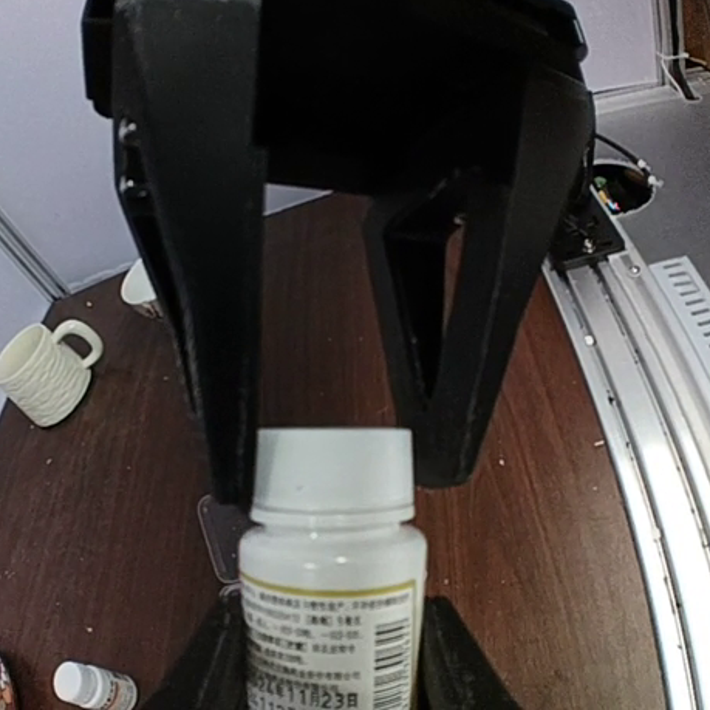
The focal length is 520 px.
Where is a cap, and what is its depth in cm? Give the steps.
Position in the image: (317, 477)
Endpoints: (256, 477), (412, 477)
Size in pixels = 412 − 256 = 156 px
True size ≈ 2.5 cm
Depth = focal length × true size / size in pixels = 520 × 2.5 / 156 = 8.3 cm
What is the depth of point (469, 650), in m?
0.070
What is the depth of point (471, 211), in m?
0.088
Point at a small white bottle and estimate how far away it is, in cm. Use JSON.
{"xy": [93, 687], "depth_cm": 28.1}
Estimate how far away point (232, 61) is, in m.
0.061
